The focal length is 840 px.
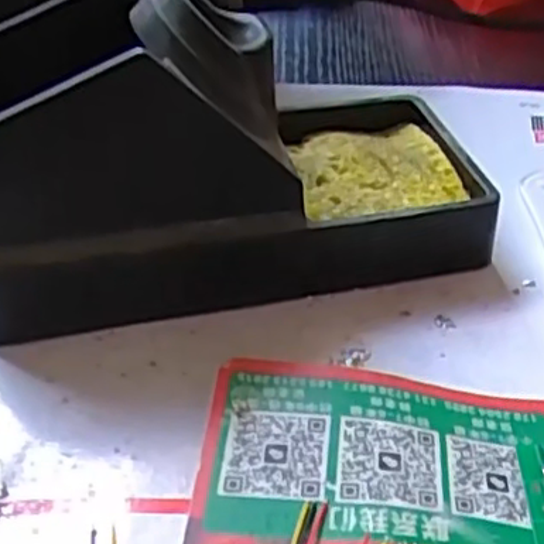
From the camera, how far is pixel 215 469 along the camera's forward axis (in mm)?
190

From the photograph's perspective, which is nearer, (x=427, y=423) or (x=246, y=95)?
(x=427, y=423)

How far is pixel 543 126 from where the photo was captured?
322mm

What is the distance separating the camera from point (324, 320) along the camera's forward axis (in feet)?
0.785

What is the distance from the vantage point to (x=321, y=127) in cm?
28.8

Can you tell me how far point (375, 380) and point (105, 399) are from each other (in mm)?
68

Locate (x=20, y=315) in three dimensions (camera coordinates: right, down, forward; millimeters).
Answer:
(-66, 12, 226)

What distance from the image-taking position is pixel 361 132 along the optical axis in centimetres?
29.2

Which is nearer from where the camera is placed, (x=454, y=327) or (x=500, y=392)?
(x=500, y=392)

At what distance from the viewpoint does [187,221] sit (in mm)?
227

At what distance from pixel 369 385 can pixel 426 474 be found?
2.8cm

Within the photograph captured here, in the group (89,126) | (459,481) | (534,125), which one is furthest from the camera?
(534,125)

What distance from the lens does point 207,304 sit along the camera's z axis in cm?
23.8

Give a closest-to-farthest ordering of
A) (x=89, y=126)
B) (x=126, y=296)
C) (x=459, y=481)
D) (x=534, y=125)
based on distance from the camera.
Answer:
(x=459, y=481) < (x=89, y=126) < (x=126, y=296) < (x=534, y=125)

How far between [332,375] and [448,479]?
0.040 m

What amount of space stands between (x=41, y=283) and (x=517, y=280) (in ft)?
0.456

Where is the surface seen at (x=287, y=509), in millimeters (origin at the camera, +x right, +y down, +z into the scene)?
(3, 52, 182)

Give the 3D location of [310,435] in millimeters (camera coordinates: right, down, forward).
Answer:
(9, 39, 195)

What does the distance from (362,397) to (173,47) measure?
98 mm

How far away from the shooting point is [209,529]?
0.587 feet

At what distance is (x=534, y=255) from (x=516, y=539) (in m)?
0.109

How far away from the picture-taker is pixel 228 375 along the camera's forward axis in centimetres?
20.8

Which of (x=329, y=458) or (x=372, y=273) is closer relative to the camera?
(x=329, y=458)
